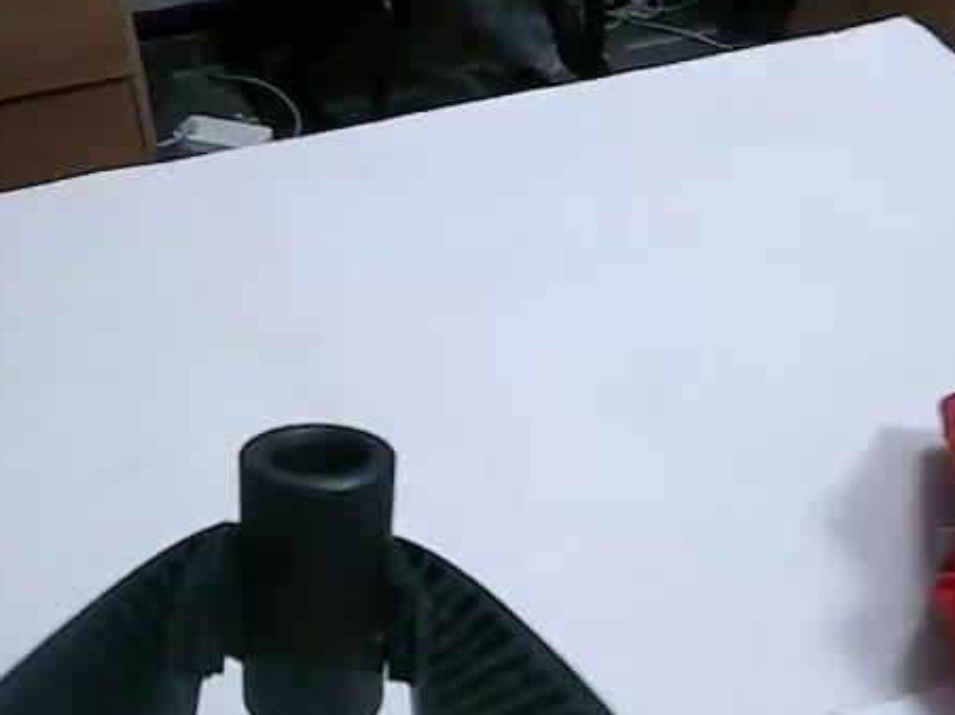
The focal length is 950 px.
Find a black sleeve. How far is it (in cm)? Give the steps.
Position in the image: (316, 523)
Edges: (242, 581), (392, 581)
Apparent size = 392 - 242 = 150 px
Real size ≈ 2.0 cm
Distance = focal length × real size / apparent size = 950 × 2.0 / 150 = 12.7 cm
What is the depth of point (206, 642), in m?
0.117
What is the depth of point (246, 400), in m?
0.328
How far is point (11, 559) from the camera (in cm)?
28.4
